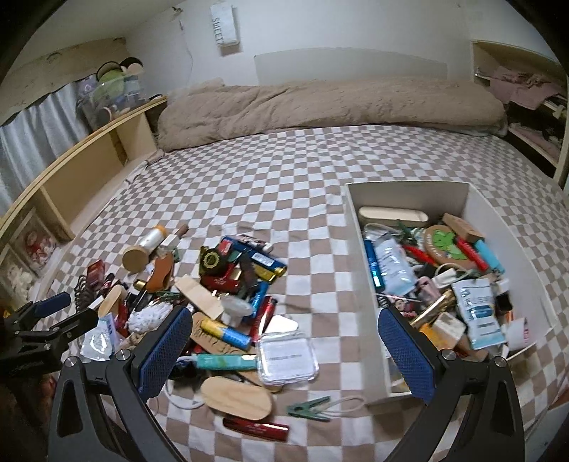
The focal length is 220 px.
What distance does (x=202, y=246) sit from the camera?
0.45 meters

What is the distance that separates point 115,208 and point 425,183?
962mm

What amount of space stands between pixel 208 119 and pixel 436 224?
40.56 inches

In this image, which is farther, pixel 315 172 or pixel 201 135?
pixel 201 135

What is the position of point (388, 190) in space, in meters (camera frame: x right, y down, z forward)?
(0.174, -0.092, 0.338)

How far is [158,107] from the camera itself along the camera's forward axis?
37.53 inches

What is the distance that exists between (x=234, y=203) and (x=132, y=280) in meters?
0.33

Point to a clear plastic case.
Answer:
(287, 357)

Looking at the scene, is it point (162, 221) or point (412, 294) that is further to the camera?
point (162, 221)

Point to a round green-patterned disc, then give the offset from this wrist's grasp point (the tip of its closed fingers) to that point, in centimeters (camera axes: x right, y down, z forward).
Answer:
[446, 242], offset (25.9, -4.0, 15.8)

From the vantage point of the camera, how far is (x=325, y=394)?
219mm

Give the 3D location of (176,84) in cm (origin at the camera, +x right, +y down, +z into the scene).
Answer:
(-68.7, -100.7, 97.4)

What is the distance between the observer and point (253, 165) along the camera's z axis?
2.284ft

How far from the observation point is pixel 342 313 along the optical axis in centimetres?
30.0

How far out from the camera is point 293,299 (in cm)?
33.1

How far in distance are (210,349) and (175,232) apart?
356mm

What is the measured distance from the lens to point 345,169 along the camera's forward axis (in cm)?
59.1

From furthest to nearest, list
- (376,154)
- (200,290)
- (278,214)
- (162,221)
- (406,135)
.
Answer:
(406,135), (376,154), (162,221), (278,214), (200,290)

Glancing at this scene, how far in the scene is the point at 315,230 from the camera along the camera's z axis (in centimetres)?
43.2

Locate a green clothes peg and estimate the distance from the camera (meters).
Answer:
[308,409], 0.201 meters

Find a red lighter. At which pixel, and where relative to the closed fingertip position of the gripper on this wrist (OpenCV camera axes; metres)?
(256, 428), offset (-0.036, 0.178, 0.058)

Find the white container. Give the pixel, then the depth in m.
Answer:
(359,249), 0.248 m
